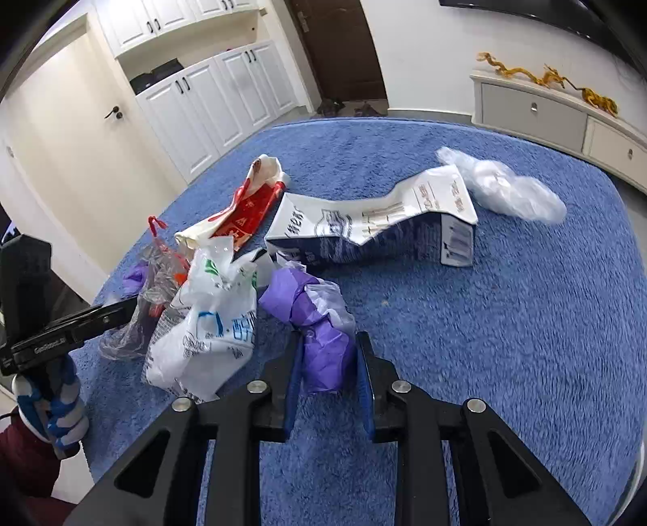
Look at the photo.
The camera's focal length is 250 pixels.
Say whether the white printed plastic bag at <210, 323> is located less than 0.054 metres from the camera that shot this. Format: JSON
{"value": false}
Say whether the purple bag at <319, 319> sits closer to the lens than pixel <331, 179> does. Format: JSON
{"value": true}
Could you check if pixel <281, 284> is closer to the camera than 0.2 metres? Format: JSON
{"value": true}
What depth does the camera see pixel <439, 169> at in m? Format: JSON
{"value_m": 0.134}
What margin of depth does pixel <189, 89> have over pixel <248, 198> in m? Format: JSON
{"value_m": 1.007}
